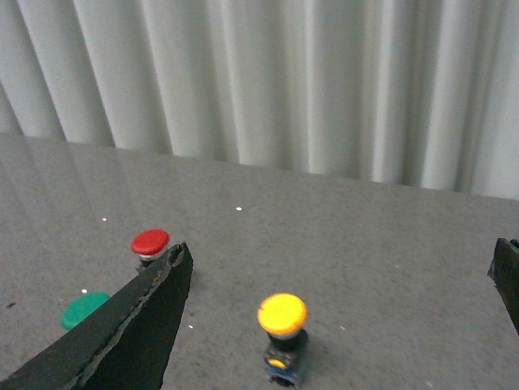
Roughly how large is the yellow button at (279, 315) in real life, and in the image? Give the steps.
Actual span ≈ 3.9 cm
Endpoints: (258, 315), (306, 315)
Span in the image = 306 − 258 = 48 px
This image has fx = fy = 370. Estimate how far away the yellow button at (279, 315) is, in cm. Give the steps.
Depth = focal length × actual span / span in the image = 370 × 3.9 / 48 = 30.1 cm
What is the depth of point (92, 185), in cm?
66.0
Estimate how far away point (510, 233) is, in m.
0.502
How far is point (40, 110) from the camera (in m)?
0.837
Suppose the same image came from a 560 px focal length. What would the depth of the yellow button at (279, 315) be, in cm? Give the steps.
Depth = focal length × actual span / span in the image = 560 × 3.9 / 48 = 45.5 cm
